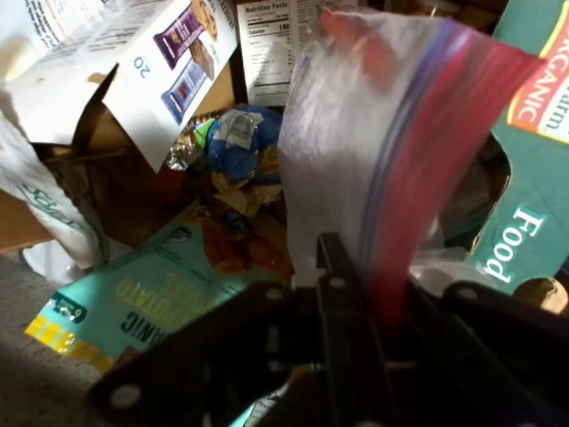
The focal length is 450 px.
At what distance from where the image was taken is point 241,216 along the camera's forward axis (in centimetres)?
53.7

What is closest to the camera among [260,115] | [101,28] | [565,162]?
[565,162]

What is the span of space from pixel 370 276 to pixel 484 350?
0.045 meters

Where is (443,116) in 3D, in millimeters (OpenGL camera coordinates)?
(41, 25, -120)

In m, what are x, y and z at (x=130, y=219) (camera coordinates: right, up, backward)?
(-0.222, -0.008, -0.636)

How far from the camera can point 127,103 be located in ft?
1.204

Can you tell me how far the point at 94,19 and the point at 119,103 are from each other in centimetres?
18.0

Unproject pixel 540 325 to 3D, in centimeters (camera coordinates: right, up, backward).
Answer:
(6.0, -2.6, -11.0)

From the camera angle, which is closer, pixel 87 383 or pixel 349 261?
pixel 349 261

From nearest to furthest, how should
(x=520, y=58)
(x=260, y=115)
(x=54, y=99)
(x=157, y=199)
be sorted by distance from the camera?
(x=520, y=58) → (x=54, y=99) → (x=260, y=115) → (x=157, y=199)

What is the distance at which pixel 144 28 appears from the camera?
40.1cm

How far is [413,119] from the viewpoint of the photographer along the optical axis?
123mm

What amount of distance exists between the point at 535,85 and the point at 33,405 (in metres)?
0.663

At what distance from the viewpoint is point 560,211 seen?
0.299m

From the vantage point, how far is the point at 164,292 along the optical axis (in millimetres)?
478

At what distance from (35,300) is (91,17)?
1.615ft

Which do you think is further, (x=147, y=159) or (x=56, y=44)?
(x=56, y=44)

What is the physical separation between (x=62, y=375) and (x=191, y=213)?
0.321 m

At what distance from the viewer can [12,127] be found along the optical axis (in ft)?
1.103

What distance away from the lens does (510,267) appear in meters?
0.317

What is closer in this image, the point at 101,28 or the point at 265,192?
the point at 101,28

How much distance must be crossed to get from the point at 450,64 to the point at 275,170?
0.400 meters

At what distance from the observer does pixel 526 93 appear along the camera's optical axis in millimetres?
281
